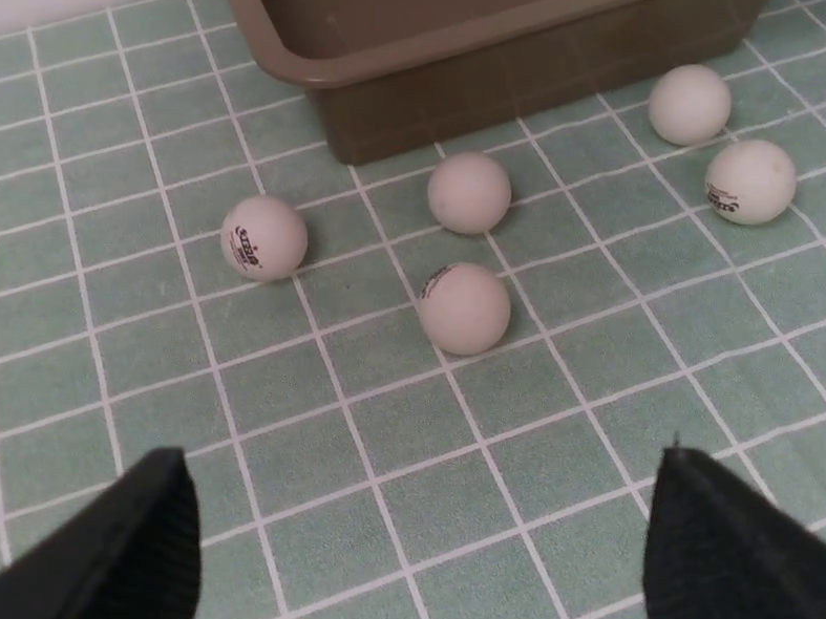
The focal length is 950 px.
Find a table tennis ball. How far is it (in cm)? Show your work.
Position in the image: (465, 298)
Opposite edges: (464, 262), (464, 355)
Size in pixels = 355 - 262 = 93 px
Actual size ≈ 3.9 cm
Depth = focal length * actual size / size in pixels = 950 * 3.9 / 93 = 39.8 cm
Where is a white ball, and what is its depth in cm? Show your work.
Position in the image: (749, 174)
Opposite edges: (750, 140), (750, 223)
Size in pixels = 223 - 140 = 83 px
Actual size ≈ 3.9 cm
Depth = focal length * actual size / size in pixels = 950 * 3.9 / 83 = 44.6 cm
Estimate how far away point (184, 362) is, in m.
0.42
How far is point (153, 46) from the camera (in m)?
0.56
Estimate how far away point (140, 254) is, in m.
0.46
